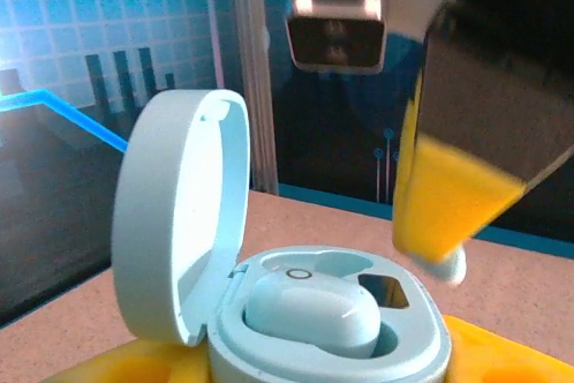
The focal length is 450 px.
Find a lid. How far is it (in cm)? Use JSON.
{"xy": [184, 174], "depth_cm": 5.5}
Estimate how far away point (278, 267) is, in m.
0.092
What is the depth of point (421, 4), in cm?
17.9
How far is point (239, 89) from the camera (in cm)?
86.2
